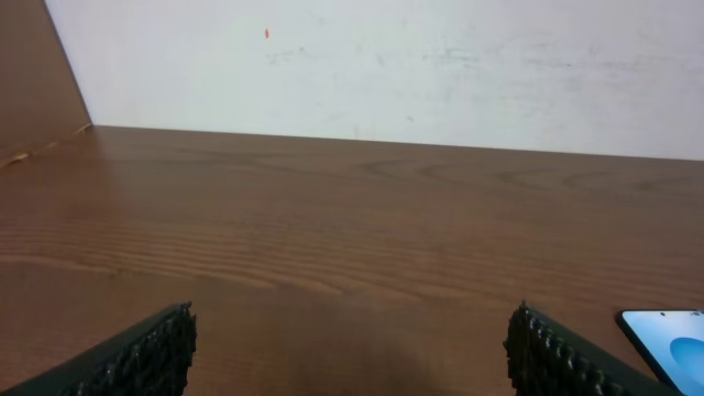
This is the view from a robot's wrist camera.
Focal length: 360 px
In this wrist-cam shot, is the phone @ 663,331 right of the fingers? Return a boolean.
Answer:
True
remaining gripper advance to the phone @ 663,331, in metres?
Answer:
Roughly 0.139 metres.
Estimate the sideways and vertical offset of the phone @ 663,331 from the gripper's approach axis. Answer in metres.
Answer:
Right: 0.250 metres; down: 0.150 metres.
